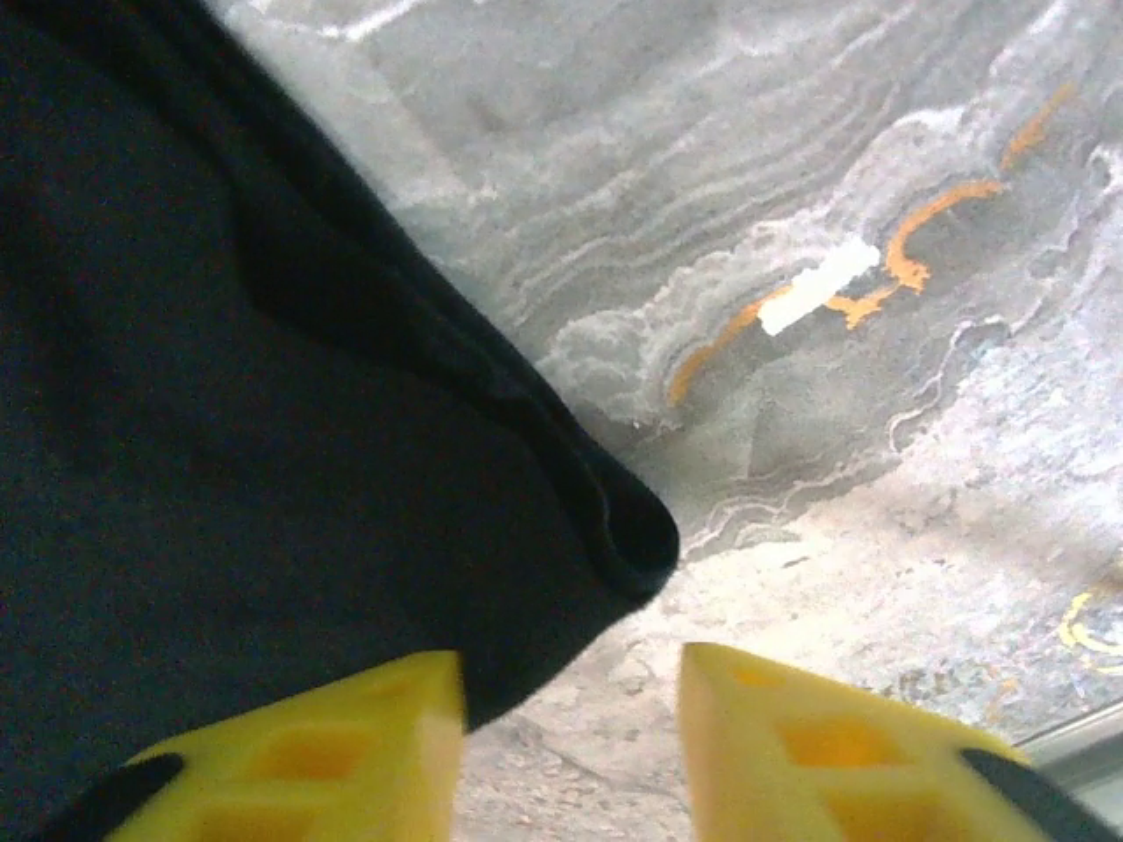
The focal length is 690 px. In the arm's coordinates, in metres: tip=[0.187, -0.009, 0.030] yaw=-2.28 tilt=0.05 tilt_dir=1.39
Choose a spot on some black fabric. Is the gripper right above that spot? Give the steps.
Black fabric: pixel (290, 474)
Spot straight below the gripper: (574, 597)
Gap right in the picture: about -0.041 m
Gap up in the picture: about 0.024 m
Picture right, in the arm's axes = (cos(yaw), sin(yaw)) = (cos(-2.28), sin(-2.28)) = (-0.651, -0.759)
Picture up, in the arm's axes = (-sin(yaw), cos(yaw)) = (0.759, -0.651)
Move = gap right * picture right + gap up * picture up = -0.041 * (-0.651, -0.759) + 0.024 * (0.759, -0.651) = (0.045, 0.015) m
New position = tip + move = (0.187, -0.009) + (0.045, 0.015) = (0.232, 0.006) m
Distance to move = sqrt(0.045^2 + 0.015^2) = 0.047 m
Lined up (within 0.02 m)? 0.047 >= 0.02, so no
